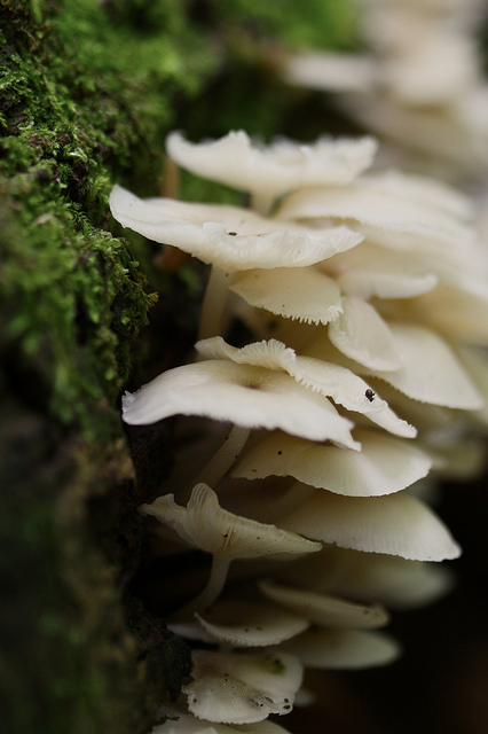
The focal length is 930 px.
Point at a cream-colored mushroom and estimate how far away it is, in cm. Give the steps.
Pixel: (237, 406)
Opposite edges: (127, 395), (352, 424)
Size in the image = sqrt((352 - 127)^2 + (424 - 395)^2) = 227 px
Actual size ≈ 3.4 cm
Depth = focal length * actual size / size in the image = 930 * 3.4 / 227 = 13.9 cm
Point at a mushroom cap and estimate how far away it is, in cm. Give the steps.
Pixel: (229, 232)
Opposite edges: (112, 211), (357, 243)
Size in the image = sqrt((357 - 112)^2 + (243 - 211)^2) = 247 px
Actual size ≈ 4.1 cm
Depth = focal length * actual size / size in the image = 930 * 4.1 / 247 = 15.4 cm
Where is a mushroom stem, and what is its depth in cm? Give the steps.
Pixel: (213, 303)
Opposite edges: (205, 338), (220, 268)
Size in the image = sqrt((220 - 205)^2 + (338 - 268)^2) = 72 px
Actual size ≈ 1.3 cm
Depth = focal length * actual size / size in the image = 930 * 1.3 / 72 = 16.8 cm
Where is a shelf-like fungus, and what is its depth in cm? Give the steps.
Pixel: (222, 537)
Opposite edges: (140, 509), (316, 551)
Size in the image = sqrt((316 - 140)^2 + (551 - 509)^2) = 181 px
Actual size ≈ 2.9 cm
Depth = focal length * actual size / size in the image = 930 * 2.9 / 181 = 14.9 cm
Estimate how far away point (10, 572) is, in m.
0.120
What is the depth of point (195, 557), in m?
0.177
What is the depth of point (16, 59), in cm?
16.2
